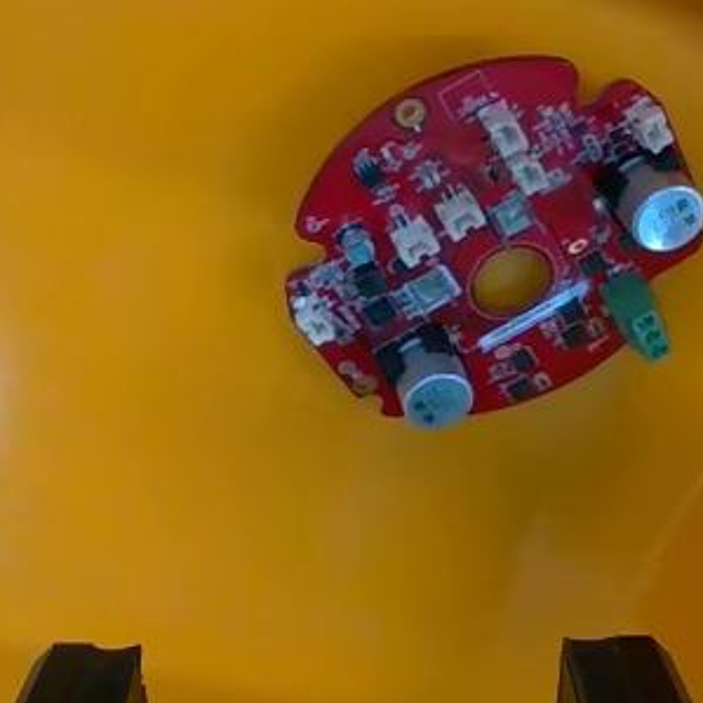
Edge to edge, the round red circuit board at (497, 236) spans eighty-nine millimetres.
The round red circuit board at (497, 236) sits two hundred two millimetres from the camera.
